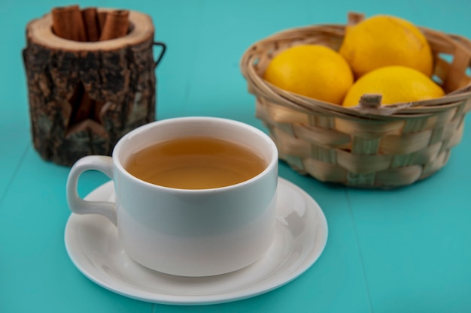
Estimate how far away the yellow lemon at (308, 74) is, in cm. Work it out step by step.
Endpoints: (270, 61), (352, 85)
Physical size ≈ 6.4 cm
Size in pixels = √((352 - 270)² + (85 - 61)²) = 85 px
Focal length ≈ 1040 px
Depth = focal length × physical size / size in pixels = 1040 × 6.4 / 85 = 78.3 cm
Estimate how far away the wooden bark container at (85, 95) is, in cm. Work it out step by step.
Endpoints: (69, 5), (69, 166)
Physical size ≈ 12.3 cm
Size in pixels = 166 - 5 = 161 px
Depth = focal length × physical size / size in pixels = 1040 × 12.3 / 161 = 79.5 cm
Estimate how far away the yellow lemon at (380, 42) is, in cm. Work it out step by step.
Endpoints: (339, 51), (431, 51)
Physical size ≈ 7.2 cm
Size in pixels = 431 - 339 = 92 px
Depth = focal length × physical size / size in pixels = 1040 × 7.2 / 92 = 81.4 cm
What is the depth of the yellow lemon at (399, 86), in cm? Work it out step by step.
Endpoints: (342, 102), (444, 92)
Physical size ≈ 7.4 cm
Size in pixels = √((444 - 342)² + (102 - 92)²) = 102 px
Depth = focal length × physical size / size in pixels = 1040 × 7.4 / 102 = 75.5 cm
